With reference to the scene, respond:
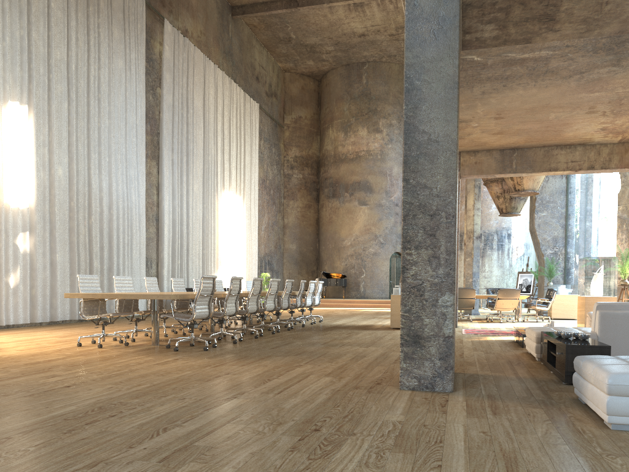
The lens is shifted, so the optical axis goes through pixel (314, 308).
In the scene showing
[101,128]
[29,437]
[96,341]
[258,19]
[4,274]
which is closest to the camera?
[29,437]

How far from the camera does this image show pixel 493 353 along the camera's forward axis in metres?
7.30

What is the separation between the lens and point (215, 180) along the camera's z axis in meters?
19.1

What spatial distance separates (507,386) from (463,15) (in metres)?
3.29

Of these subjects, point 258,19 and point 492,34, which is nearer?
point 492,34

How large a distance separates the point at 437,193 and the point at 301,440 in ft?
8.10

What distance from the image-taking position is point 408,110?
4.51 metres

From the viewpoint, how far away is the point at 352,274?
85.7ft

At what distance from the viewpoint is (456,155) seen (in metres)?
4.43

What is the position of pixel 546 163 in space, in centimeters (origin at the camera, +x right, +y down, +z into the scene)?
(486, -305, 1132)

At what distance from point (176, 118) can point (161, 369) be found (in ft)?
42.2

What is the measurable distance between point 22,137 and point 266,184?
48.0 feet

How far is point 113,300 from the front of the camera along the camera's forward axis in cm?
1356

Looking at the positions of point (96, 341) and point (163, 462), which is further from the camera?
point (96, 341)

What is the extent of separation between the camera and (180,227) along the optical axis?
666 inches

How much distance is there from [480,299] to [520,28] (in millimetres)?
20560

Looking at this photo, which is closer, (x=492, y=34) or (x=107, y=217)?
(x=492, y=34)

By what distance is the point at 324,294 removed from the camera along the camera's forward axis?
25924 millimetres

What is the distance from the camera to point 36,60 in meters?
11.0

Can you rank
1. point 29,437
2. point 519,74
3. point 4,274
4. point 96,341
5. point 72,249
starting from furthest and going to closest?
point 72,249, point 4,274, point 96,341, point 519,74, point 29,437

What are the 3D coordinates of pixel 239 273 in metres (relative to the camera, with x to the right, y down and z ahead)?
(-2.97, -1.40, 21.52)

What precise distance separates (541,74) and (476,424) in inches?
239

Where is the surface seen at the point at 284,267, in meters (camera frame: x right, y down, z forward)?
(-1.54, -2.09, 27.27)
